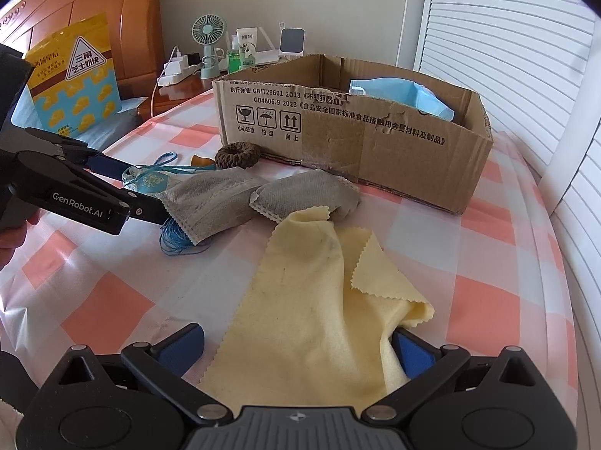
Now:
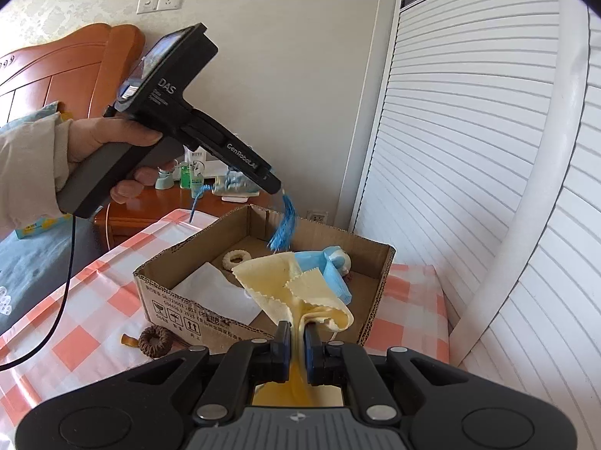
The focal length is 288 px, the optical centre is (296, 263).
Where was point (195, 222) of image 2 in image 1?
hidden
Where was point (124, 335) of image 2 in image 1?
[195, 157]
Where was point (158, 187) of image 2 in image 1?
[204, 77]
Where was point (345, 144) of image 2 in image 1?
[395, 35]
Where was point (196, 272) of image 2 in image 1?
hidden
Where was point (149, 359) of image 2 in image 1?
[229, 170]
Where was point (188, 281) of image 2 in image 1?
hidden
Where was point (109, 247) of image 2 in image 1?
hidden
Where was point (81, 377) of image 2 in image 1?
hidden
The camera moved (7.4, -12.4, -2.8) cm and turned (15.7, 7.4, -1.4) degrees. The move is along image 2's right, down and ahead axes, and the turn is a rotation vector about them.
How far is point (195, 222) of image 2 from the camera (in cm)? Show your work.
Match in image 1: hidden, so can't triangulate
Depth by eye ≈ 54.9 cm
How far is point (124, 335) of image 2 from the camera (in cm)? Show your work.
Match in image 1: (195, 157)
Lens distortion: too large to triangulate
Depth by eye ≈ 29.0 cm
